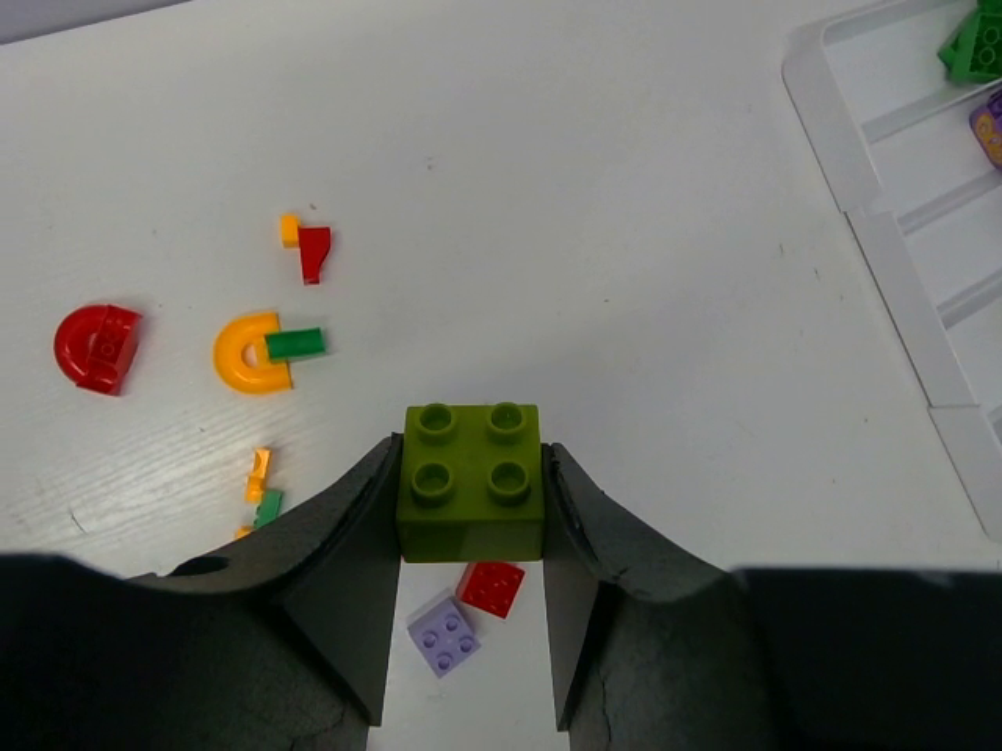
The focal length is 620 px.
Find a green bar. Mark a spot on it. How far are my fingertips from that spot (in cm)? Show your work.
Where the fingertips would meet: at (474, 452), depth ≈ 14.9 cm
Green bar: at (287, 344), depth ≈ 35.2 cm
Ahead = object depth − fingertip depth = 35.2 − 14.9 = 20.3 cm
Right of the fingertips ≈ -11.6 cm
Down from the fingertips ≈ -3.7 cm
Total distance = √(ahead² + right² + down²) = √(20.3² + (-11.6)² + (-3.7)²) = 23.7 cm
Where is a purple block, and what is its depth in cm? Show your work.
Position in the image: (443, 637)
Edges: (428, 612), (461, 662)
Size in pixels = √((461 − 428)² + (662 − 612)²) = 60 px
Physical size ≈ 3.5 cm
Depth = focal length × physical size ÷ size in pixels = 620 × 3.5 ÷ 60 = 36.2 cm
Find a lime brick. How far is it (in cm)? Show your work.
Position in the image: (472, 468)
Edges: (470, 406), (470, 560)
Size in pixels = 560 − 406 = 154 px
Physical size ≈ 3.5 cm
Depth = focal length × physical size ÷ size in pixels = 620 × 3.5 ÷ 154 = 14.1 cm
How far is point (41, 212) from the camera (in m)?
0.34
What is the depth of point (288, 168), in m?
0.38
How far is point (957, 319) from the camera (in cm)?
50.6
